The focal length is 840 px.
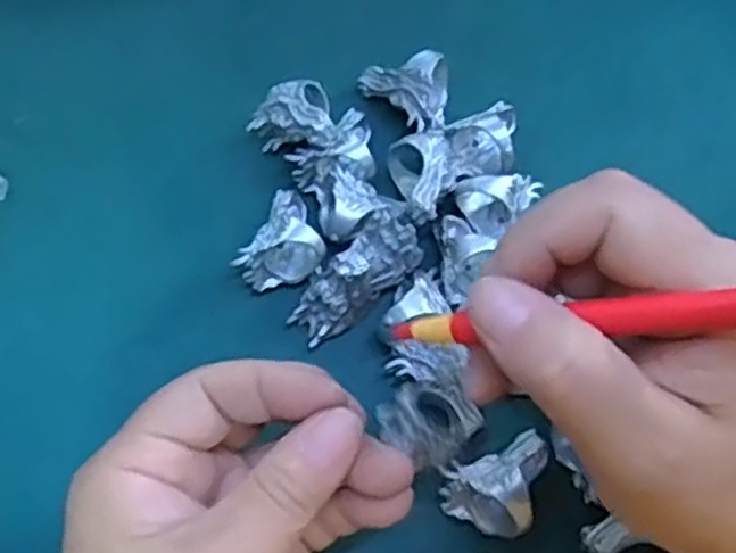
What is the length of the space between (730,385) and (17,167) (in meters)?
0.277

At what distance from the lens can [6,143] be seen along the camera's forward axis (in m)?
0.343

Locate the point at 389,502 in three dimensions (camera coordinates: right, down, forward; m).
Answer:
(0.006, 0.061, 0.232)

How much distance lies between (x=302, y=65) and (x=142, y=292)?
0.122 meters

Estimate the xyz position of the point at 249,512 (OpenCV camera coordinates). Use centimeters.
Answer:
(-3.0, 5.9, 21.5)

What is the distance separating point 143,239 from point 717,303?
8.74 inches

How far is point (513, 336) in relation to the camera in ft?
0.641

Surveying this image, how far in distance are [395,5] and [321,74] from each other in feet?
0.186

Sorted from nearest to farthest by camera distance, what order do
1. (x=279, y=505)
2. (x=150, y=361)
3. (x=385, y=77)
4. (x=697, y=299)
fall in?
(x=697, y=299)
(x=279, y=505)
(x=150, y=361)
(x=385, y=77)

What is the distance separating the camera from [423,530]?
29.2cm

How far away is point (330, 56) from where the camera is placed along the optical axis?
0.370 m

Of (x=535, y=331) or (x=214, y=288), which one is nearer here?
(x=535, y=331)

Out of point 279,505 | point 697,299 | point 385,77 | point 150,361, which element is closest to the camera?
point 697,299

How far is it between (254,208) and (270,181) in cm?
1.4

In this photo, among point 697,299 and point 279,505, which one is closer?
point 697,299

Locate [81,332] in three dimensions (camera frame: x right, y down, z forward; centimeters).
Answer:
(-10.9, 2.1, 32.1)

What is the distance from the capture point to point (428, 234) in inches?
13.16

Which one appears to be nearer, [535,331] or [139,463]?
[535,331]

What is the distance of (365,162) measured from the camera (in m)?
0.328

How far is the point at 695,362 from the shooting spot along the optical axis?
19.4cm

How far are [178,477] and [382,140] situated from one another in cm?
17.5

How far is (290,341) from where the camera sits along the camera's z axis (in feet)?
1.039

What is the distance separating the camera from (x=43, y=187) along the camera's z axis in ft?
1.111
